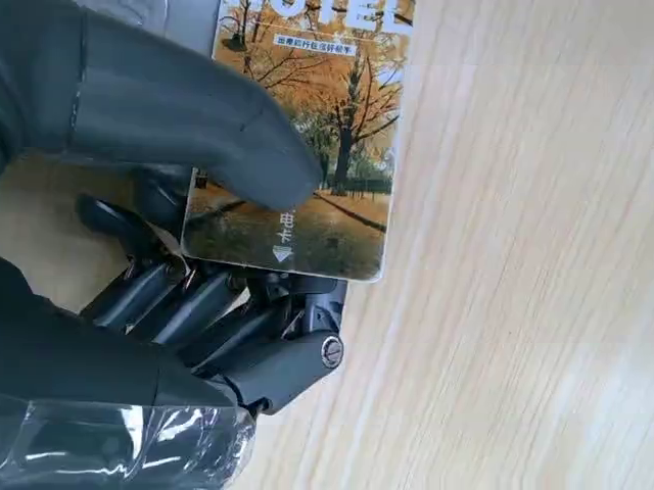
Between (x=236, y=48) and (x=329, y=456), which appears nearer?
(x=236, y=48)

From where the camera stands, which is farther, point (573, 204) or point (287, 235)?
point (573, 204)

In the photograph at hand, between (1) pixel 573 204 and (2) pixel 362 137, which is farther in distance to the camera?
(1) pixel 573 204

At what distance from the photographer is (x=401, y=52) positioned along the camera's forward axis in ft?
0.388

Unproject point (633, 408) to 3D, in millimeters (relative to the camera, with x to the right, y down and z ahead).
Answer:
(156, 84, 233)

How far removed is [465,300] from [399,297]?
0.101ft

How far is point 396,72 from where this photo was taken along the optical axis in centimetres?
11.8

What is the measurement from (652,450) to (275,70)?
0.275 metres

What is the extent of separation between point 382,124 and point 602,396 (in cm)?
19.5

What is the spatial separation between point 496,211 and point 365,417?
102 millimetres

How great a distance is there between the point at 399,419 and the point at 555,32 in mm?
168

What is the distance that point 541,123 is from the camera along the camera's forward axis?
18.0 cm

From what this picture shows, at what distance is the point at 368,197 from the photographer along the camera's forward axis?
0.118 m

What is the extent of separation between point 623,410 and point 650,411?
1.7cm

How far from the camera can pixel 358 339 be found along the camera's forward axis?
18.0 cm

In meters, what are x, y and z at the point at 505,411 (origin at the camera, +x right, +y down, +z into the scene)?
(0.083, 0.078, 0.211)

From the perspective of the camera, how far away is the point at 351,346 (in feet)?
0.591

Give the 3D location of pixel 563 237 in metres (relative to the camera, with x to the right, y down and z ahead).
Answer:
(0.101, -0.003, 0.196)

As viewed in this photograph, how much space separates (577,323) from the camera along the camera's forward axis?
8.26 inches

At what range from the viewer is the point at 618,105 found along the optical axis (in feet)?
0.616

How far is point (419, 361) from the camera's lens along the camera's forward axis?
19.1cm
